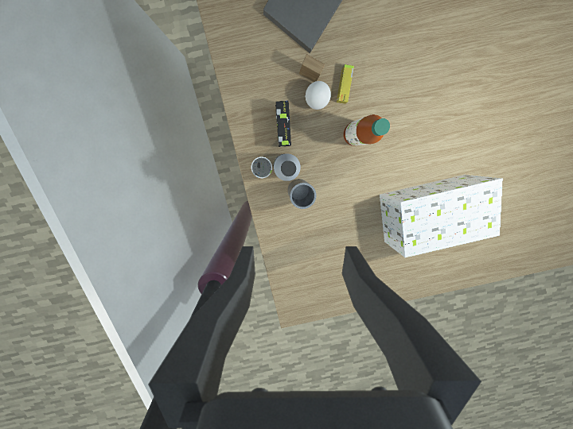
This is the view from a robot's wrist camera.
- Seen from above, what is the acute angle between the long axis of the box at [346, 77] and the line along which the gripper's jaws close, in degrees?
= 83
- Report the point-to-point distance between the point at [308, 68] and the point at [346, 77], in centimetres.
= 9.8
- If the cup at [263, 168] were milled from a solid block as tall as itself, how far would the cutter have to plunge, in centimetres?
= 6.9
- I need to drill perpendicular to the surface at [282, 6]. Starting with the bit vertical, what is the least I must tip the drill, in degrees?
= 0
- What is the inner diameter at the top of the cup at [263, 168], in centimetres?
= 4.2
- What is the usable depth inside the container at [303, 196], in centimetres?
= 8.2
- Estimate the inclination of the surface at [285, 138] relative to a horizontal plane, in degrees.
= 0
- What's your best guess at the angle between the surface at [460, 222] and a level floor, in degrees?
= 0
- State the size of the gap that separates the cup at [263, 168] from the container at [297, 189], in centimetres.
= 5.8
